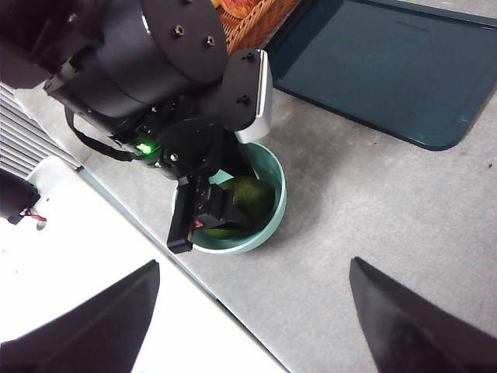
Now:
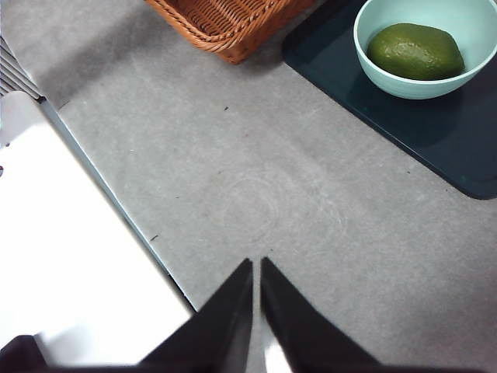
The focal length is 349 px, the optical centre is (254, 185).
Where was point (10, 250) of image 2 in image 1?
[60, 283]
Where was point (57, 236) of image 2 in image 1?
[96, 263]
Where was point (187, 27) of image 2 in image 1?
hidden
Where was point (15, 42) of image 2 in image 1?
[43, 119]
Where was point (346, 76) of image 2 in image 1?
[310, 78]
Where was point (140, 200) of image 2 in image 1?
[158, 219]
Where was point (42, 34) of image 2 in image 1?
[63, 107]
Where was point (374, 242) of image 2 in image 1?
[356, 207]
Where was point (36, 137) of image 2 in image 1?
[69, 189]
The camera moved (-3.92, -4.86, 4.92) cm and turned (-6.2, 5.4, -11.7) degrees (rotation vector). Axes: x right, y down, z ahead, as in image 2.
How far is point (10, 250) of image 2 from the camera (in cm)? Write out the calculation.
Same point in image 1: (60, 283)
Lens distortion: small
Without the rotation = (60, 283) rotated by (6.2, -5.4, 11.7) degrees = (6, 202)
Shift in y = 202 − 250 = -48 px
Pixels from centre = 202 − 185 = 17 px
Depth = (focal length × move down − pixels from centre × move ahead) / shift = (349 × (-4.86) − 17 × 4.92) / (-48) = (-1696.14 − 83.64) / (-48) = -1779.78 / (-48) = 37.1 cm
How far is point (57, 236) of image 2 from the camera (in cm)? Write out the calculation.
Same point in image 1: (96, 263)
Lens distortion: small
Without the rotation = (96, 263) rotated by (6.2, -5.4, 11.7) degrees = (48, 189)
Shift in y = 189 − 236 = -47 px
Pixels from centre = 189 − 185 = 4 px
Depth = (focal length × move down − pixels from centre × move ahead) / shift = (349 × (-4.86) − 4 × 4.92) / (-47) = (-1696.14 − 19.68) / (-47) = -1715.82 / (-47) = 36.5 cm
